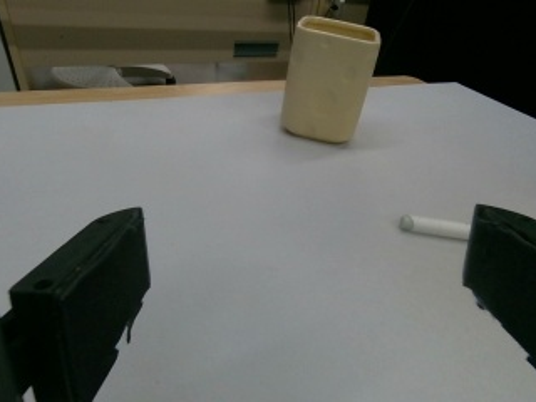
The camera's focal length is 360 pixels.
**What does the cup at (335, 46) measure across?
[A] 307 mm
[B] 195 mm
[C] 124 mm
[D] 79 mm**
D

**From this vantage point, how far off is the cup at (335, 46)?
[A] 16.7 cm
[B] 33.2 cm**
B

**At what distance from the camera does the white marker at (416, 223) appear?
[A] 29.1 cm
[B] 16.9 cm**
A

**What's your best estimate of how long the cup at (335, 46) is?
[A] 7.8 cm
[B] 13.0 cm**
B

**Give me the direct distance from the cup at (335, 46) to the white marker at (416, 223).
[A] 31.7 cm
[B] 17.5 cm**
B

